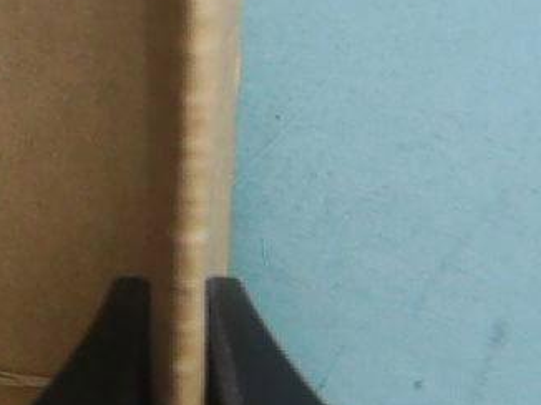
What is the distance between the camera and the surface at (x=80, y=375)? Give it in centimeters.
9.0 cm
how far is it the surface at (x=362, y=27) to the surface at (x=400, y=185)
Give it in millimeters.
68 mm
